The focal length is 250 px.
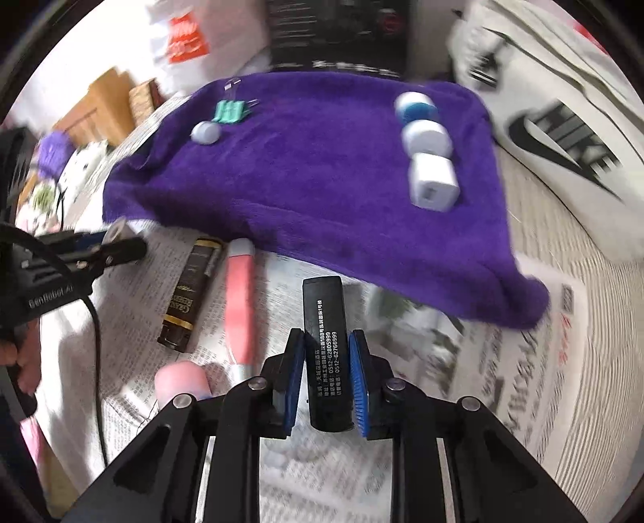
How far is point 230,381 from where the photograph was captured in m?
0.122

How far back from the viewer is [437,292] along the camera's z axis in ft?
0.388

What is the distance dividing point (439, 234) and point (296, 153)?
13.1cm

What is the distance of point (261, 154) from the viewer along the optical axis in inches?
7.60

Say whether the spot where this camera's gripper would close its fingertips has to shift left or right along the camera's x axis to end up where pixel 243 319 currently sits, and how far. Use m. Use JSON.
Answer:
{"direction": "left", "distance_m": 0.047}

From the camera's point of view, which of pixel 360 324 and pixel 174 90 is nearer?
pixel 360 324

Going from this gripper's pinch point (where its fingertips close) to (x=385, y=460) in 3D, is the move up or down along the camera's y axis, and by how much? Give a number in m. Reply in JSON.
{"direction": "down", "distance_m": 0.060}

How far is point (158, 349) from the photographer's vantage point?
0.130 m

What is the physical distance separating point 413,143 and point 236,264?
153 mm

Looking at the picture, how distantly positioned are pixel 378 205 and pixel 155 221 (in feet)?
0.598

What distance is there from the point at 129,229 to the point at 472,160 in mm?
280

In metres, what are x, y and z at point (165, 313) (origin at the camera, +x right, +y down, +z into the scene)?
(-0.111, 0.027, 0.142)

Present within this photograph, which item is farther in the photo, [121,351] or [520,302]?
[121,351]

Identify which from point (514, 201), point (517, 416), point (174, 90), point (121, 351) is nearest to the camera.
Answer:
point (517, 416)

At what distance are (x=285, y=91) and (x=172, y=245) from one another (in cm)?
21.4

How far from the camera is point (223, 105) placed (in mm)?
217

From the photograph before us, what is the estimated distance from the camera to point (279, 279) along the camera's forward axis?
148 millimetres

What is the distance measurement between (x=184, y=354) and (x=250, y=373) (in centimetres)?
4.9

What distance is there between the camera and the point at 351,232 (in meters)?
0.114

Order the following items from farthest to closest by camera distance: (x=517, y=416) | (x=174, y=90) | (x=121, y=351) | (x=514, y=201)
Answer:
(x=174, y=90) → (x=514, y=201) → (x=121, y=351) → (x=517, y=416)

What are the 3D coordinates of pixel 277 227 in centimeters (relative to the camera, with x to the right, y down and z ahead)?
(-2.6, -2.4, 12.5)

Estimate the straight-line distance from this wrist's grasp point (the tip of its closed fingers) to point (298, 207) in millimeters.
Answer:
91

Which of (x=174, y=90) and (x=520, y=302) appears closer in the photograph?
(x=520, y=302)

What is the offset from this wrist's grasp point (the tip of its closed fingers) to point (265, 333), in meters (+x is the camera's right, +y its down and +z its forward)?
(-0.036, -0.003, 0.005)

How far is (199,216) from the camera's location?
0.144 metres

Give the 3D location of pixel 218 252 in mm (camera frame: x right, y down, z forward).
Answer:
(-72, -14, 153)

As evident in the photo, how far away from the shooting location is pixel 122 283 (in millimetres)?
155
